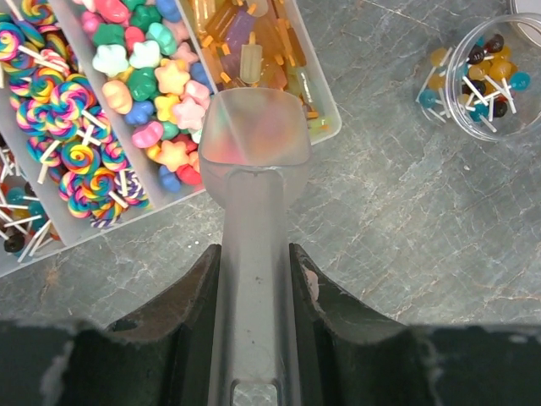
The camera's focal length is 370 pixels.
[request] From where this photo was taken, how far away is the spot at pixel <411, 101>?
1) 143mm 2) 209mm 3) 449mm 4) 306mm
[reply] 4) 306mm
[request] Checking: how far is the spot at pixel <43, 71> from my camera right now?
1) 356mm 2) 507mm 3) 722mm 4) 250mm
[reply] 4) 250mm
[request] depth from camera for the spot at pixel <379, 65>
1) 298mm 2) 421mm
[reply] 1) 298mm
